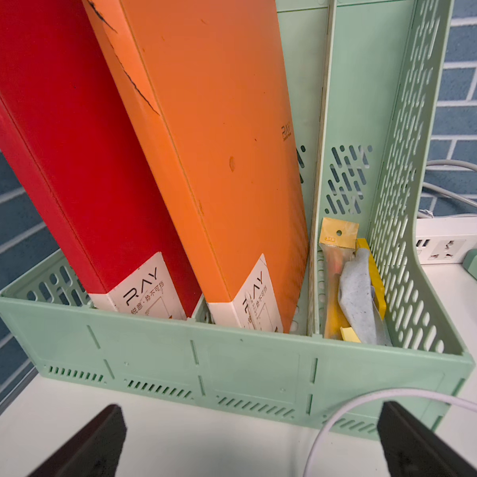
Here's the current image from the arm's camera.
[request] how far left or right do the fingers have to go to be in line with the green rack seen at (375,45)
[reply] Best guess: 13.1 centimeters right.
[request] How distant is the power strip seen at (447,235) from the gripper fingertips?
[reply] 34.0 centimeters away.
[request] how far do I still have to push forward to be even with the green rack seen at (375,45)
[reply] 28.2 centimeters forward.
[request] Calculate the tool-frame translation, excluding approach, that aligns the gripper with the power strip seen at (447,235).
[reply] Go 23.9 centimeters right and 3.9 centimeters down.
